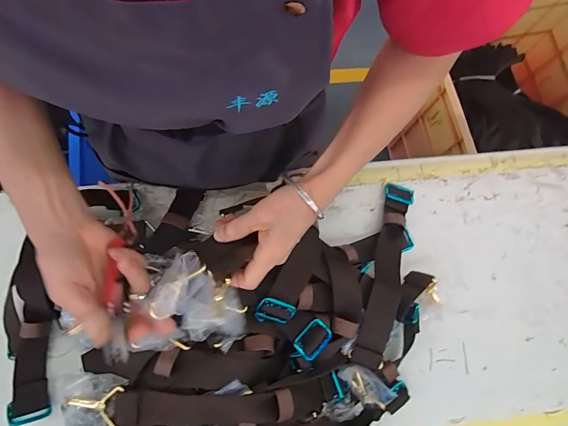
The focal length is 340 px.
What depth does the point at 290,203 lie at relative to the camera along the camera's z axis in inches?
11.97

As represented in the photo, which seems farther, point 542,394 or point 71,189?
point 542,394

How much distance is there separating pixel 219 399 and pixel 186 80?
32.7 cm

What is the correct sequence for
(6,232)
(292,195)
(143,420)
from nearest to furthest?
1. (292,195)
2. (143,420)
3. (6,232)

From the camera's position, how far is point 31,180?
0.973 ft

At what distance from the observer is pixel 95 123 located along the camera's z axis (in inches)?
15.58

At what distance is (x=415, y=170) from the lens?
53.0 centimetres

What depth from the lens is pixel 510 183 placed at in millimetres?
536

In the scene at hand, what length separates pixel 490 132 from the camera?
1090 millimetres

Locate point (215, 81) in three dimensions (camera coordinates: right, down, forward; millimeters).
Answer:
(-46, -88, 225)

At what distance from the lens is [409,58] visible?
0.29 m

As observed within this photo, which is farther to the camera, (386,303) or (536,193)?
(536,193)

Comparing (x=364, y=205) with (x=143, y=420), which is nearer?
(x=143, y=420)

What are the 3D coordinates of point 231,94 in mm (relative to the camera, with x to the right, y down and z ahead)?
(-37, -84, 238)

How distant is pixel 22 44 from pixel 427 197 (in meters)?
0.51

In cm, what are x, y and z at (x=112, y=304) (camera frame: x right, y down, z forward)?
(-15.0, 8.0, 29.4)

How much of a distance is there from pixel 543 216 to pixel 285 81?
0.52 m

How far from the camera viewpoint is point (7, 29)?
18.5 centimetres

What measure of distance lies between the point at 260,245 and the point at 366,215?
0.852 ft

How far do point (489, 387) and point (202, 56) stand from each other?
1.829 feet

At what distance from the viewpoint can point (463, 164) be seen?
540 mm

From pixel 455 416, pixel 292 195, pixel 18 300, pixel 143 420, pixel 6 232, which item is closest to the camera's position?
pixel 292 195

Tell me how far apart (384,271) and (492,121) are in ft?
3.07
